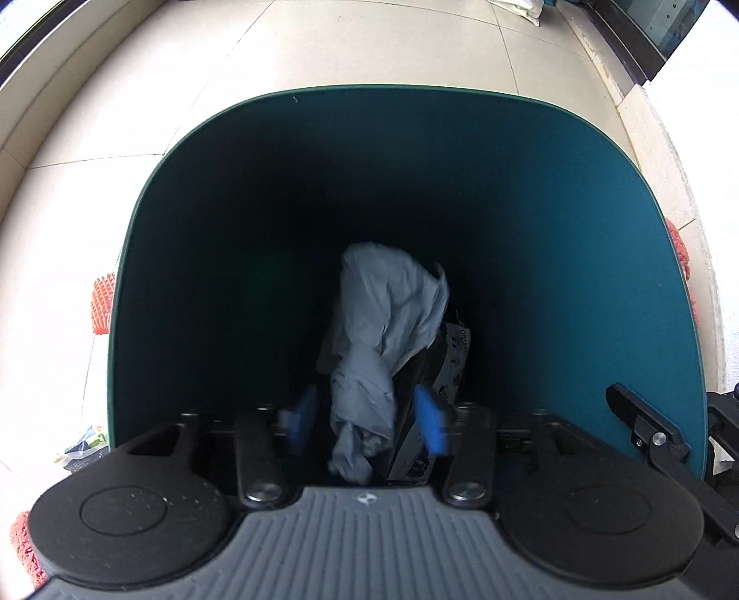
Depth to the surface at column 133, row 456, please.
[A] 20.6 cm [B] 3.4 cm [C] 6.1 cm [D] 11.2 cm
Answer: C
Which object lies further away from the lens, the surface at column 127, row 168 or the surface at column 217, row 439?
[A] the surface at column 217, row 439 [B] the surface at column 127, row 168
Answer: B
How far is the surface at column 293, row 108 from me, looking through this camera?
[A] 12.5 cm [B] 26.3 cm [C] 2.8 cm [D] 6.0 cm
Answer: A
In terms of distance from the camera, does the surface at column 553, row 108 exceed the surface at column 150, row 394?
[A] Yes [B] No
Answer: A
Where along the depth axis is the surface at column 95, row 395, counting from the camera?
[A] 51.8 cm [B] 33.8 cm
Answer: B
